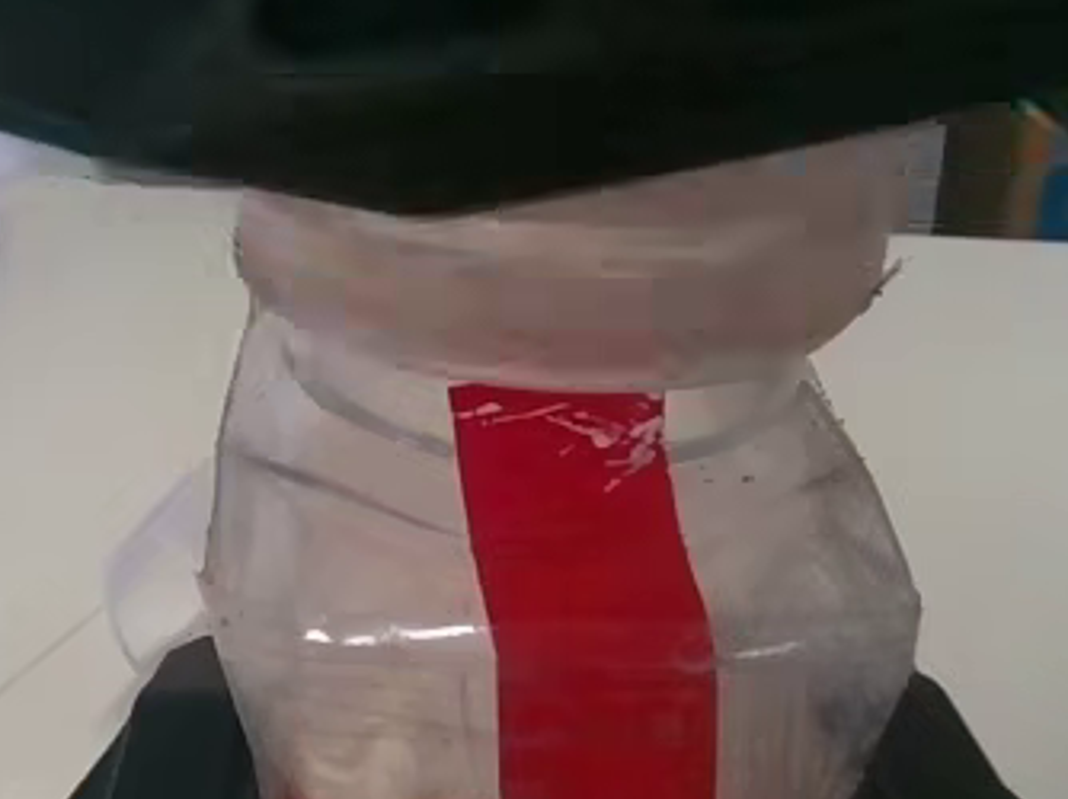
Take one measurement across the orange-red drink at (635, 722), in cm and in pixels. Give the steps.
Physical size ≈ 3.3 cm
Endpoints: (246, 736), (892, 714)
Apparent size = √((892 - 246)² + (736 - 714)²) = 646 px
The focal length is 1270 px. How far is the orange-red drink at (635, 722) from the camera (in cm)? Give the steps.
Depth = focal length · physical size / apparent size = 1270 · 3.3 / 646 = 6.5 cm
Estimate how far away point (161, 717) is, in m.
0.074
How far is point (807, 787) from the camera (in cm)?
6.4
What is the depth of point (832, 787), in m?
0.065
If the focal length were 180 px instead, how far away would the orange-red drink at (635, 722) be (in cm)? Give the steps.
Depth = focal length · physical size / apparent size = 180 · 3.3 / 646 = 0.9 cm
